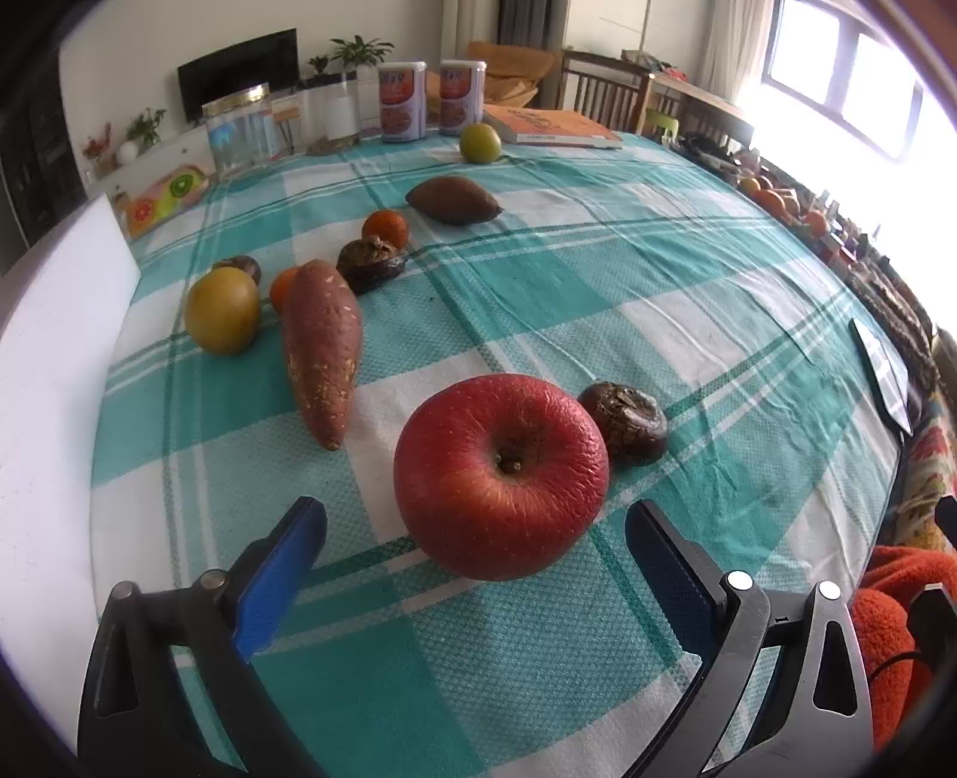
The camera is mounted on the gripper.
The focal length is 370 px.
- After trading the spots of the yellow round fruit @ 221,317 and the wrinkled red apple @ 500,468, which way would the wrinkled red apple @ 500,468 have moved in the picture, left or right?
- left
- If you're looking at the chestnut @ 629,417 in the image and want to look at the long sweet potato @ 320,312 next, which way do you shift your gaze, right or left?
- left
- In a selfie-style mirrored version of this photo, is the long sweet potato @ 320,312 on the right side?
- yes
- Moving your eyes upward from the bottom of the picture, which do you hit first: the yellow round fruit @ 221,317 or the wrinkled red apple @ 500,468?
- the wrinkled red apple
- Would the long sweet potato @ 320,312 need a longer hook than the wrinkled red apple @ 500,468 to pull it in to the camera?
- yes
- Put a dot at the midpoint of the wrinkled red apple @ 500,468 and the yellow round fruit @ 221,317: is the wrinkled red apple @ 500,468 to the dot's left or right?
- right
